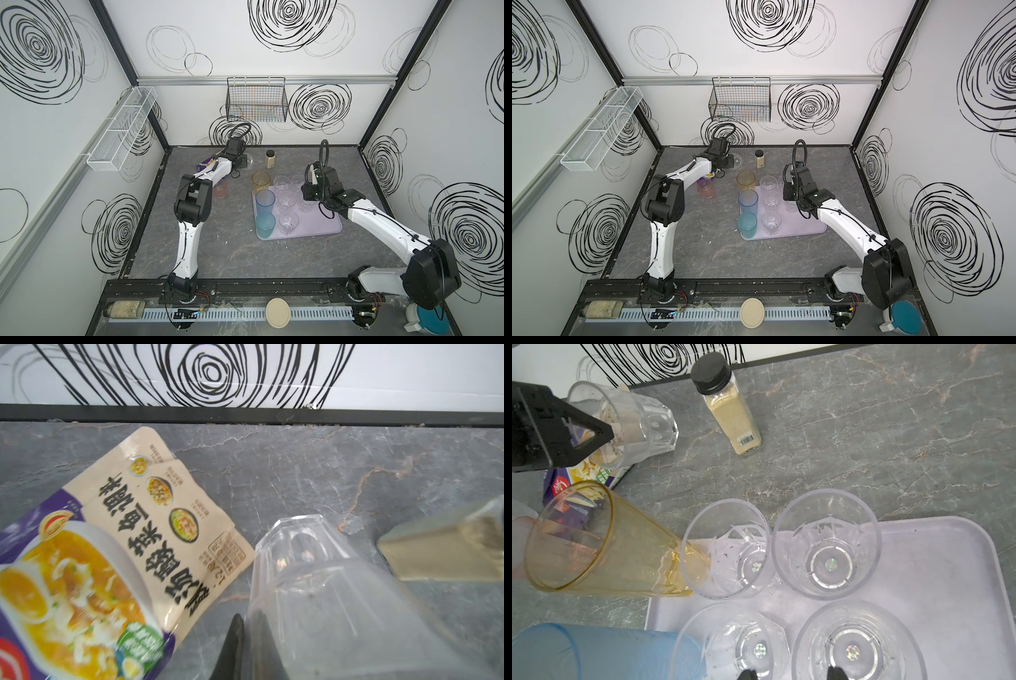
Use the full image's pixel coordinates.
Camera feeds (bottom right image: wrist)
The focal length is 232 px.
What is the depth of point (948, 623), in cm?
21.8
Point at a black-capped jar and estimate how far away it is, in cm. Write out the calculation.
Position in the image: (730, 414)
Endpoints: (710, 410), (742, 395)
Size in the image = √((742 - 710)² + (410 - 395)²) = 35 px
True size ≈ 4.0 cm
Distance from the camera = focal length × true size / size in the image = 232 × 4.0 / 35 = 26.5 cm
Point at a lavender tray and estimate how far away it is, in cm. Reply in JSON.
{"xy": [950, 592], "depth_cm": 22.5}
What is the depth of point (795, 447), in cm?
32.1
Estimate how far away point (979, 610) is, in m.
0.215
